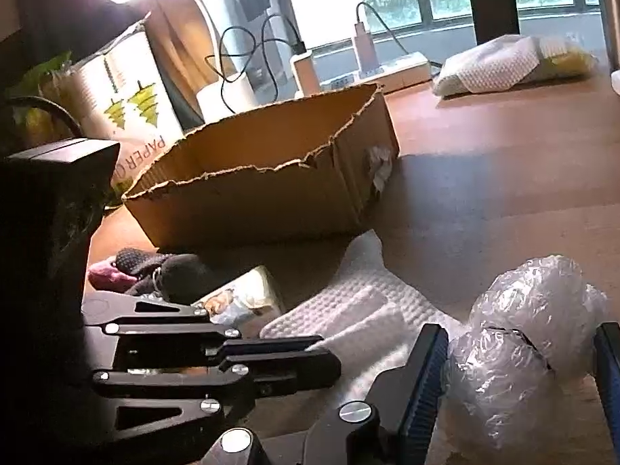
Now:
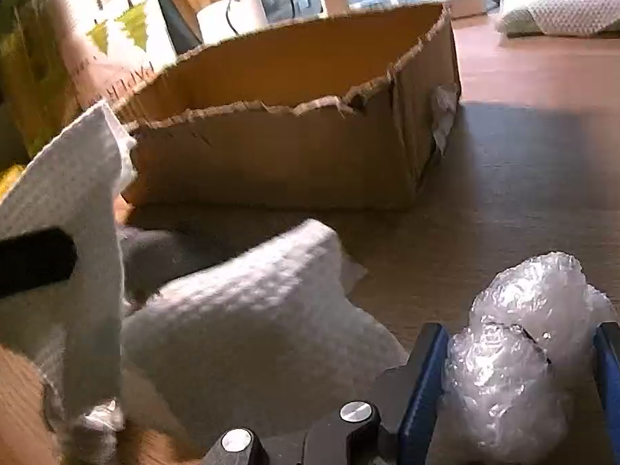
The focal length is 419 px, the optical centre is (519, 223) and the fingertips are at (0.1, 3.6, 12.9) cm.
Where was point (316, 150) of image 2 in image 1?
[288, 194]
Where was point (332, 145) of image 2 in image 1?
[298, 190]
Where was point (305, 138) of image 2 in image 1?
[280, 186]
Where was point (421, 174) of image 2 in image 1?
[363, 208]
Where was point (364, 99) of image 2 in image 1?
[315, 160]
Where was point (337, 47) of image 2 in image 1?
[302, 120]
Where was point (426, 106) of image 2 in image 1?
[364, 160]
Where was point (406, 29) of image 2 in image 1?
[349, 105]
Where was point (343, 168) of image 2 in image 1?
[307, 206]
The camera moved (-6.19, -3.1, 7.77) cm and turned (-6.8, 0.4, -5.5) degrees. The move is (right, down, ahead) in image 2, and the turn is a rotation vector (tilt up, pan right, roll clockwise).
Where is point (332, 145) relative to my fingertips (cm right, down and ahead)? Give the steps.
Match in image 1: (298, 190)
Lens distortion: too large to triangulate
Depth by eye ~ 16.4 cm
Right of the camera ~ -8.0 cm
Down from the camera ~ -3.3 cm
From the fingertips = (right, down, depth) - fingertips = (-8.0, -3.3, 16.4) - (0.1, 3.6, 12.9) = (-8.1, -6.9, 3.5) cm
If I closed now, would that point be between the fingertips? no
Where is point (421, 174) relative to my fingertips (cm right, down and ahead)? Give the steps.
Match in image 1: (363, 208)
Lens distortion: too large to triangulate
Depth by eye ~ 20.4 cm
Right of the camera = (x - centre x) * depth / focal length = (421 - 519) * 20.4 / 419 = -4.8 cm
Down from the camera = (y - centre y) * depth / focal length = (174 - 223) * 20.4 / 419 = -2.4 cm
From the fingertips = (right, down, depth) - fingertips = (-4.8, -2.4, 20.4) - (0.1, 3.6, 12.9) = (-4.9, -6.0, 7.5) cm
If I closed now, would that point be between the fingertips? no
